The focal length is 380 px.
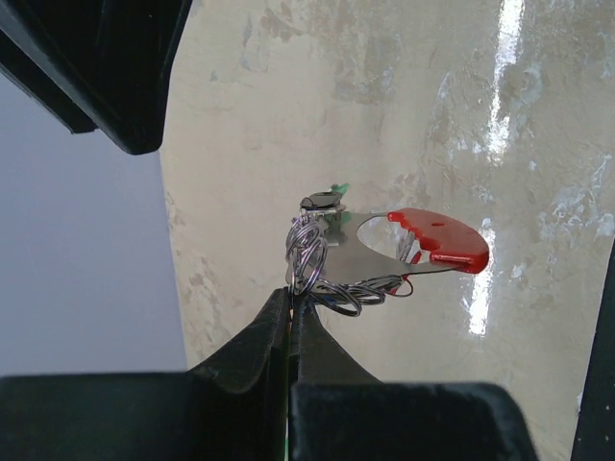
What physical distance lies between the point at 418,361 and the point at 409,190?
0.222 m

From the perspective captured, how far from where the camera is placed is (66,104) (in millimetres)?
119

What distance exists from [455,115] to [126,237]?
1.970 ft

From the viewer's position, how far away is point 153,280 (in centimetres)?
75.2

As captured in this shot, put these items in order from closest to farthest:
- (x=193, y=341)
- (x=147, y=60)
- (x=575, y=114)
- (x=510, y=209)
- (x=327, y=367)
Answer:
(x=327, y=367), (x=147, y=60), (x=575, y=114), (x=510, y=209), (x=193, y=341)

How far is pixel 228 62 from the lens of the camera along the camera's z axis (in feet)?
1.833

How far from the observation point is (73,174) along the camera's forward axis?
61.1 centimetres

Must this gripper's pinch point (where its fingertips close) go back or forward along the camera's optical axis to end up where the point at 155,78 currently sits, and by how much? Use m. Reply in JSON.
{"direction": "back", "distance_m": 0.038}

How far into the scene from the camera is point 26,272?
1.897ft

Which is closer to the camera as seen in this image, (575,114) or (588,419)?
(575,114)

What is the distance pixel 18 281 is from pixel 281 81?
0.503 metres

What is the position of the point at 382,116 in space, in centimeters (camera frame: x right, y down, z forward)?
(8.1, -13.6, 43.5)

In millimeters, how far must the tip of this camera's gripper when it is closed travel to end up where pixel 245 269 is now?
510

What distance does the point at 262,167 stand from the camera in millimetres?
566

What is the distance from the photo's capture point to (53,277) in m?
0.609

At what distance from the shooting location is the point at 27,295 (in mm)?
584

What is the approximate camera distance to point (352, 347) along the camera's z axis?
0.543m

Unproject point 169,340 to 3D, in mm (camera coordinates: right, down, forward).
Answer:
(-310, 230, 802)

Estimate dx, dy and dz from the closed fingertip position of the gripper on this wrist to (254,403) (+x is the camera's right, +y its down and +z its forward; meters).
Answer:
(0.000, -0.002, -0.098)

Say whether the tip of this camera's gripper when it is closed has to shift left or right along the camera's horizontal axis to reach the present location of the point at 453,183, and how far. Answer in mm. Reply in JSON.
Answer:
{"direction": "right", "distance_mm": 160}

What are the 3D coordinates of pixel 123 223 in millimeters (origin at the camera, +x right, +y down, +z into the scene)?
(-352, -19, 689)

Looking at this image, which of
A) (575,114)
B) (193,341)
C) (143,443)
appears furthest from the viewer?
(193,341)

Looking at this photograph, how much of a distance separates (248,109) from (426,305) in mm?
373

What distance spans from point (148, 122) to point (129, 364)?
0.754 metres

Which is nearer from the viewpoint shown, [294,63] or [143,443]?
[143,443]

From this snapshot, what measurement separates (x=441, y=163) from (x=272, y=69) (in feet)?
0.881
